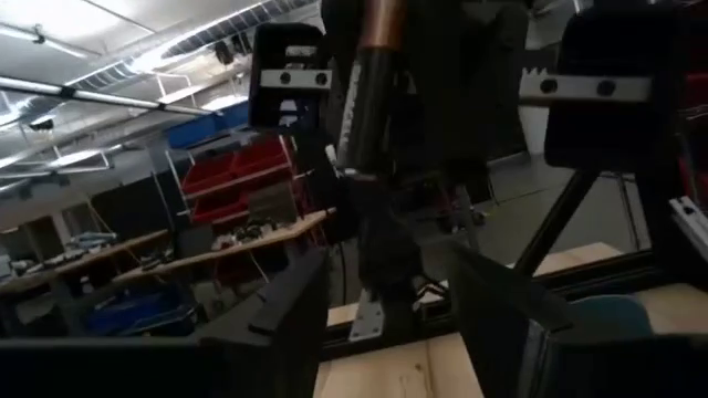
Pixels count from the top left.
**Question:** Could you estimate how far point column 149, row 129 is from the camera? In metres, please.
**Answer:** about 4.29 meters

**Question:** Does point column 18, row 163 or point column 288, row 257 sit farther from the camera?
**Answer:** point column 18, row 163

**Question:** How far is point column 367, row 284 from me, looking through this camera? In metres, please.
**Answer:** about 0.51 meters

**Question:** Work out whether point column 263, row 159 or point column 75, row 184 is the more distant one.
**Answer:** point column 75, row 184

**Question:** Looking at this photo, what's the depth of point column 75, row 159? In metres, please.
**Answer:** about 4.32 meters

